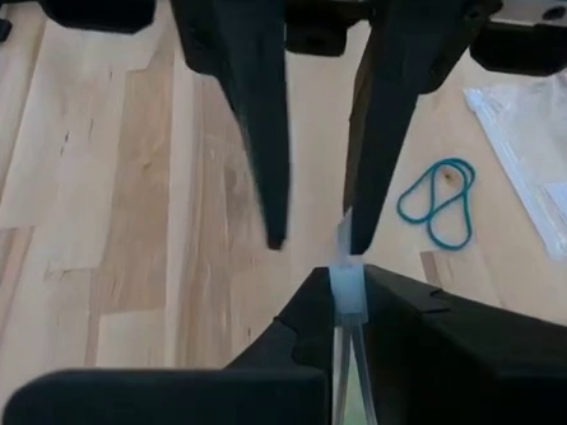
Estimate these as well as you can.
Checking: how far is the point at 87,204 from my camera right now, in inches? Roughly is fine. 13 in from the camera.
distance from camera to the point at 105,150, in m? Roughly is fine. About 0.35 m.
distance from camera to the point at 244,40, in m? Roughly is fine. I'd estimate 0.10 m.
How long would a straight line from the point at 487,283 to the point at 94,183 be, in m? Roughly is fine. Roughly 0.30 m.
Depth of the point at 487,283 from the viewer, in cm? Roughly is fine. I'd estimate 28 cm.
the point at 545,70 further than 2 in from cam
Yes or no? Yes.
